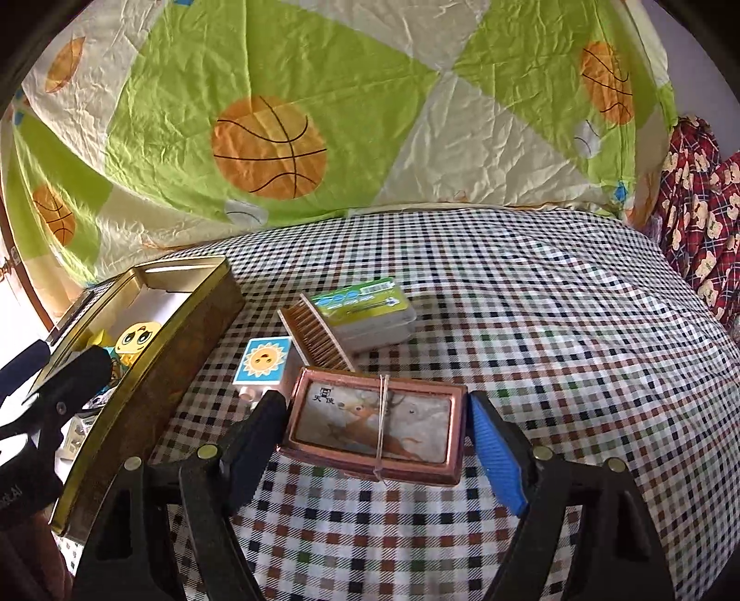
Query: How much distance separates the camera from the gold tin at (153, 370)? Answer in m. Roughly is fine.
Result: 0.15 meters.
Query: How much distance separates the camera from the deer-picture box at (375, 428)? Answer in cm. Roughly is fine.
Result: 10 centimeters.
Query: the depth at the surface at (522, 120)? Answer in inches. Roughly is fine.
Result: 11 inches.
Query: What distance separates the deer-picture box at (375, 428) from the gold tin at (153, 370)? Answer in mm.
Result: 158 millimeters.
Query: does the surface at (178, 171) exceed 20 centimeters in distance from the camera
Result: Yes.
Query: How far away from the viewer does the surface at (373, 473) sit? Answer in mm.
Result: 92 millimeters.
